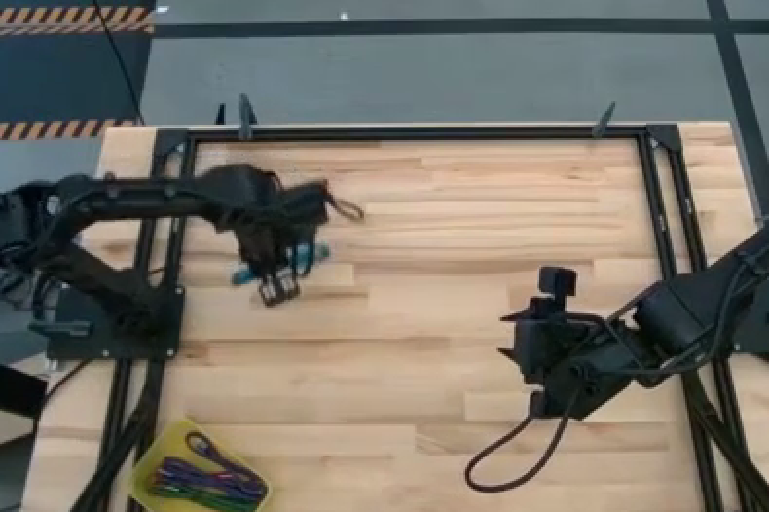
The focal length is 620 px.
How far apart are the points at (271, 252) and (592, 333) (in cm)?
46.8
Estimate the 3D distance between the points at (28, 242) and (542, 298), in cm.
58.8
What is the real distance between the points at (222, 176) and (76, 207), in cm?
16.8
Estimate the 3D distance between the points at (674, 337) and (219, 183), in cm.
54.3
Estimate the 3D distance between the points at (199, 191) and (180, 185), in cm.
2.3
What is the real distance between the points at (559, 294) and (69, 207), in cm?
56.2
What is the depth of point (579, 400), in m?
0.623
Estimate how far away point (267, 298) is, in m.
0.897
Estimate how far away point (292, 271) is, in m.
0.923
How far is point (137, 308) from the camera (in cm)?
89.7
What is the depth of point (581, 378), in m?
0.618
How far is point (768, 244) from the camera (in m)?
0.630
